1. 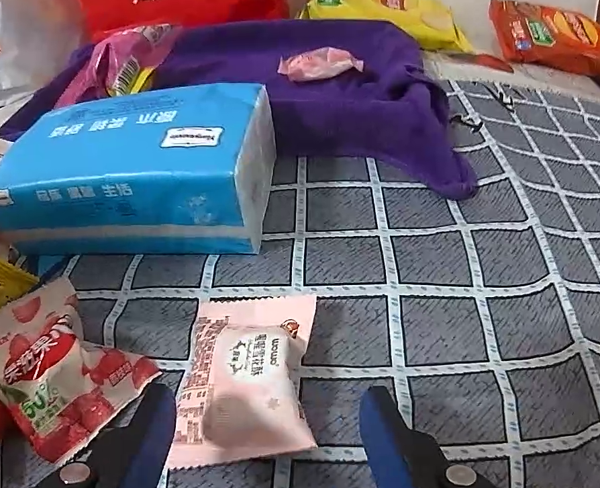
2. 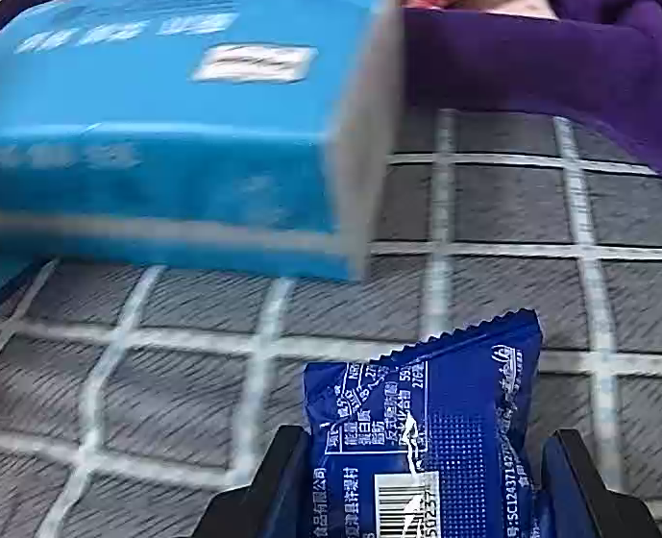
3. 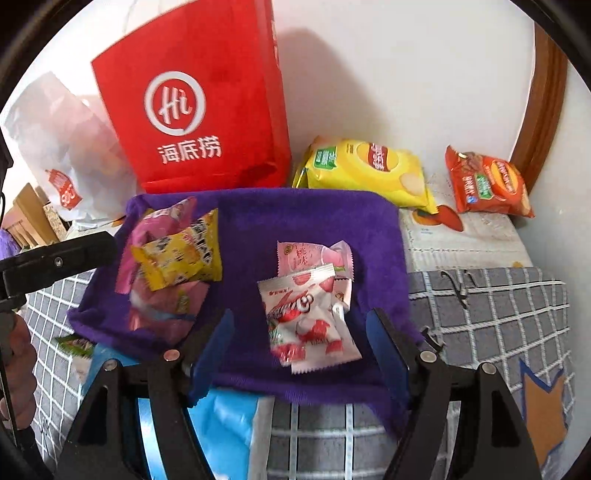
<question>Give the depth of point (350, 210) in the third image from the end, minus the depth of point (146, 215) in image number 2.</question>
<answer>2.6 inches</answer>
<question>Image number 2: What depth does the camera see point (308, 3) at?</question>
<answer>6.0 inches</answer>
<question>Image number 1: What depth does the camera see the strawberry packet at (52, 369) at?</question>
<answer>5.1 inches</answer>
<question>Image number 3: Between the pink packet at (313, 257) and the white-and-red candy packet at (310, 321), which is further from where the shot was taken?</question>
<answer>The pink packet</answer>
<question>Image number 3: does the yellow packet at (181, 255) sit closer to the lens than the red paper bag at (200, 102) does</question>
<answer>Yes</answer>
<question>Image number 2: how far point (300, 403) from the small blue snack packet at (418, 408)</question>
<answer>1.5 inches</answer>
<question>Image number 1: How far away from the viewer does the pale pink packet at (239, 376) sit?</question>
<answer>5.3 inches</answer>
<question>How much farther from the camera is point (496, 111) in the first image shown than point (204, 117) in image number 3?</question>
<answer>3.0 inches</answer>
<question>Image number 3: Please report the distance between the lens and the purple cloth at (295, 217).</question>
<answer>10.2 inches</answer>
